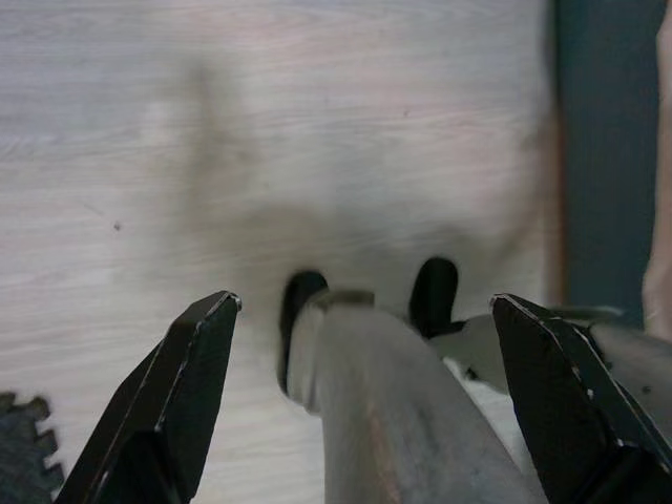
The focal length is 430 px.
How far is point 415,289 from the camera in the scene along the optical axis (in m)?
0.65

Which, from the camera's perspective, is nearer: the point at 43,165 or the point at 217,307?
the point at 217,307

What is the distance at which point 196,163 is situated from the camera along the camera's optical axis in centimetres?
60.1

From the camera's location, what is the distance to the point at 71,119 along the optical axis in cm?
58.2

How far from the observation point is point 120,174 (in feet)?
1.93

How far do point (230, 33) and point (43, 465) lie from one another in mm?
658

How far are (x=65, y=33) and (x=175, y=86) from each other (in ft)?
0.51

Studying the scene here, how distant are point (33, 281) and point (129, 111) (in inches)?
10.43

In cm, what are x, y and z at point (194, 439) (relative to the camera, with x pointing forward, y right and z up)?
(8.1, -2.7, -3.6)

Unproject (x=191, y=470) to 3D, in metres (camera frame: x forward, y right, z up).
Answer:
(0.079, -0.028, -0.041)

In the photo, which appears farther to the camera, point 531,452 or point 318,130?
point 318,130

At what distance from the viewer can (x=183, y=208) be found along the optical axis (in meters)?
0.60

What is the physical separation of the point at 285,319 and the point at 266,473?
0.23 metres

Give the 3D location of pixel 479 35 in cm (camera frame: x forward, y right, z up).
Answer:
(66.2, 21.6, 33.2)

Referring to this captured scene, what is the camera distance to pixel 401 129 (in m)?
0.65

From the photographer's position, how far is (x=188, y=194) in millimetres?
599

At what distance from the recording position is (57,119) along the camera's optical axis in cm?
57.9

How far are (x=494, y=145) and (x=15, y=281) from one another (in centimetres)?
71.3

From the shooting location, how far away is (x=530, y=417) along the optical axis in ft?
0.30

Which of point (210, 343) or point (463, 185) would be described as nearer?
point (210, 343)

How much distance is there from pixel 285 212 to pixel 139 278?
22.2 centimetres
